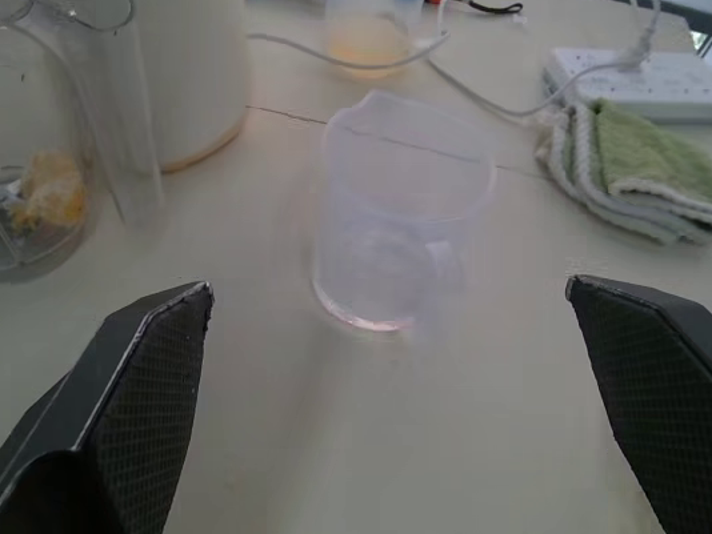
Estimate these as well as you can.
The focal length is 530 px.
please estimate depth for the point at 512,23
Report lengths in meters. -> 0.603 m
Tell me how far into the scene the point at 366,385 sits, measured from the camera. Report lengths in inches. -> 12.1 in
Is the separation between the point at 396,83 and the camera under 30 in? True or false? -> true
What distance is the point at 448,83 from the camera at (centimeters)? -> 50.7 cm
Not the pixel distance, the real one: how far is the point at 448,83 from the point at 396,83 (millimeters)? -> 54 mm
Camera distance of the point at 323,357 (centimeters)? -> 31.3 cm
